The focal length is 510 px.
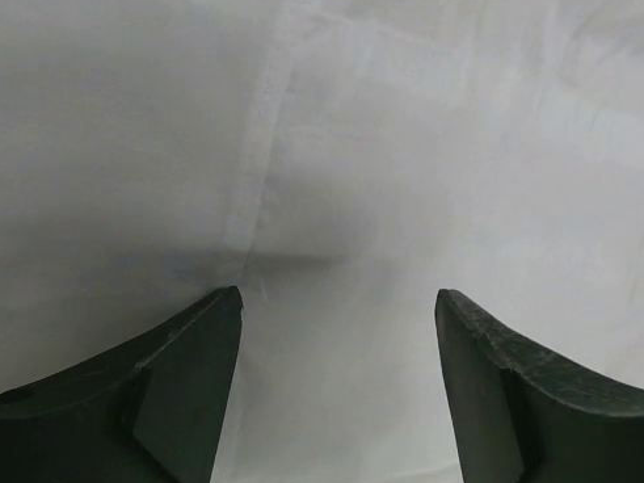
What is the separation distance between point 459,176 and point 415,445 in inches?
4.39

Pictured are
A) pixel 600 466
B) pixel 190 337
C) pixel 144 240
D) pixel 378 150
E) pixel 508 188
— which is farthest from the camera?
pixel 508 188

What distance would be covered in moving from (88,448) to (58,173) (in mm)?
76

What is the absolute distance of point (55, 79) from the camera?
119mm

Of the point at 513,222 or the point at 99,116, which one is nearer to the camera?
the point at 99,116

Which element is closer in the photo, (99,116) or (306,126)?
(99,116)

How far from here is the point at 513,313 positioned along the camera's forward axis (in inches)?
8.58

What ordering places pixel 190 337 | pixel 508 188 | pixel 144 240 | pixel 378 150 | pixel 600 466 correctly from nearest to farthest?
pixel 600 466 → pixel 190 337 → pixel 144 240 → pixel 378 150 → pixel 508 188

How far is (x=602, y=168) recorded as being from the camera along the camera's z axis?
0.220m

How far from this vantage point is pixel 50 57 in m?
0.117

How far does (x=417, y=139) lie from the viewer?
0.169 m

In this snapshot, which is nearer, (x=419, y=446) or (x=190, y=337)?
(x=190, y=337)

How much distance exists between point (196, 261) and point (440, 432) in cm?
13.3

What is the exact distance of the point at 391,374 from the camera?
0.634 feet

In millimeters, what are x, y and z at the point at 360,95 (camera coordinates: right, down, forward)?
(12, -44, 155)

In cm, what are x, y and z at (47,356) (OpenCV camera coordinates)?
(-7.0, 2.9, 13.5)

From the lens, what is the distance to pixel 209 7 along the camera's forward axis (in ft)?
0.423

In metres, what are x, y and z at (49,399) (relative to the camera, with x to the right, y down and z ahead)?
(-0.038, 0.022, 0.075)

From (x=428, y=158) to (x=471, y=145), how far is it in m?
0.020

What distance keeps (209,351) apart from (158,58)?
0.072 meters

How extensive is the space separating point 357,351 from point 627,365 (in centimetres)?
19.2

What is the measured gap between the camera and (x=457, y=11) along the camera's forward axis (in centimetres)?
16.2

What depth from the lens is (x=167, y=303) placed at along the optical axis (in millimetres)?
145
